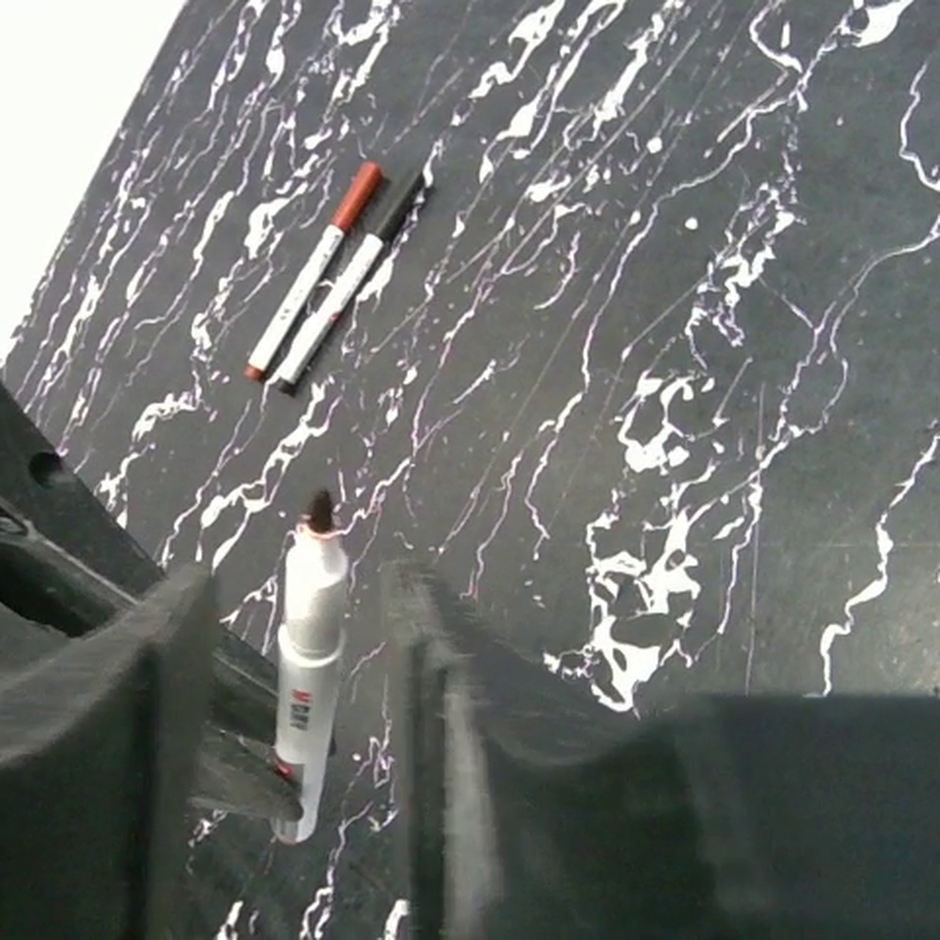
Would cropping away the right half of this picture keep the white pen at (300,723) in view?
yes
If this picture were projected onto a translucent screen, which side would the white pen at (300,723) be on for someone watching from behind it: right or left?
right
